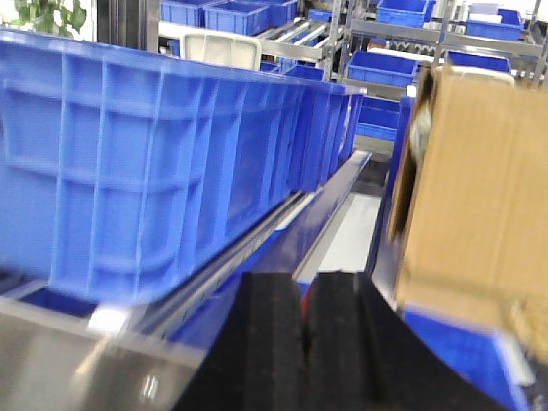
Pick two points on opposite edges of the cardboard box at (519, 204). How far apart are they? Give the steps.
Physical span ≈ 17.4 cm
Edges: (497, 326), (540, 92)
Span in pixels = √((540 - 497)² + (326 - 92)²) = 238 px
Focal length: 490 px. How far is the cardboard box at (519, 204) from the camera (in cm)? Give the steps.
Depth = focal length × physical span / span in pixels = 490 × 17.4 / 238 = 35.8 cm
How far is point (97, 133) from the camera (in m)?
0.298
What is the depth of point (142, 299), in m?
0.319
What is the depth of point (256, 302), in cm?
10.0
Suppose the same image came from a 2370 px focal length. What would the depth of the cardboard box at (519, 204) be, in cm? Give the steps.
Depth = focal length × physical span / span in pixels = 2370 × 17.4 / 238 = 173.3 cm
